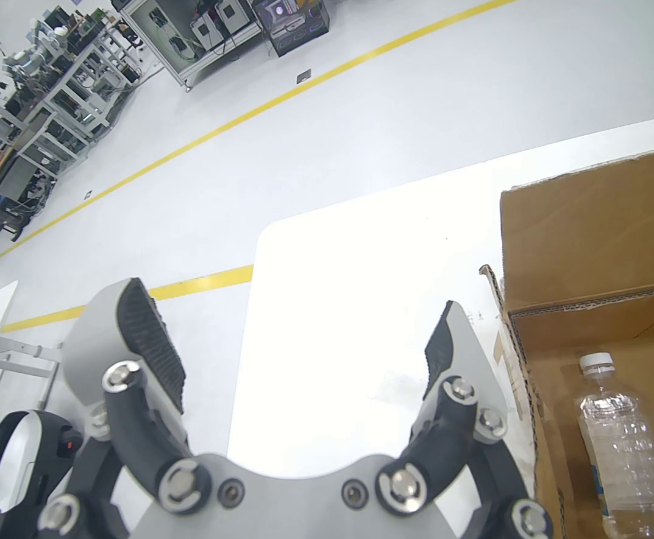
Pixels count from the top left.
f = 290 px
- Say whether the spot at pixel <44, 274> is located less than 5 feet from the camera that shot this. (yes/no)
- no
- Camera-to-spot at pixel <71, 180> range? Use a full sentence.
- The distance between the lens and the spot at pixel <71, 180> is 11.9 feet.
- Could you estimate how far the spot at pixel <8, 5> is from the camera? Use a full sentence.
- Looking through the camera, the spot at pixel <8, 5> is about 12.8 feet away.
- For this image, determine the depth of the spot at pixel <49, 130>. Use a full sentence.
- The scene depth at the spot at pixel <49, 130> is 12.0 feet.
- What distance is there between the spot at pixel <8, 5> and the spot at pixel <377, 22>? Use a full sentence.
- The actual distance between the spot at pixel <8, 5> and the spot at pixel <377, 22> is close to 21.2 feet.
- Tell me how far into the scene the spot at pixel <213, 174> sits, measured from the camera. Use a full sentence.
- The camera sees the spot at pixel <213, 174> at a depth of 6.9 feet.
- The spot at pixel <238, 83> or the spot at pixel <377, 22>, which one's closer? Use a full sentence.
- Between the spot at pixel <377, 22> and the spot at pixel <238, 83>, the lens is nearest to the spot at pixel <377, 22>.
